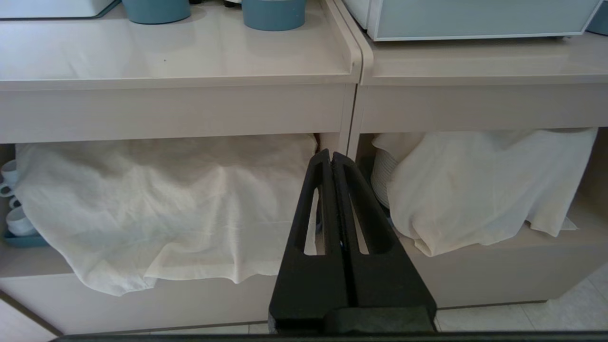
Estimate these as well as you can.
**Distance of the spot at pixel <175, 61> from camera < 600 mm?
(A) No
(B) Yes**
B

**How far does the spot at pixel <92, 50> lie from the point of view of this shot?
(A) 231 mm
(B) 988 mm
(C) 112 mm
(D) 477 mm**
D

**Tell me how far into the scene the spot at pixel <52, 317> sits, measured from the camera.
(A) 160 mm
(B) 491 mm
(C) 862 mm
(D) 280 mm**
C

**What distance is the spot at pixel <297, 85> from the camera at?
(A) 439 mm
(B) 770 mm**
A

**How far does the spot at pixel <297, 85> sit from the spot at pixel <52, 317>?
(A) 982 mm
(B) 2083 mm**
A

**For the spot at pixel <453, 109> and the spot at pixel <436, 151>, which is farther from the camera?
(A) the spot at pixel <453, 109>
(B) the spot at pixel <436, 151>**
B

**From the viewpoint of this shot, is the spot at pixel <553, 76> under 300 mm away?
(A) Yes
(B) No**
B

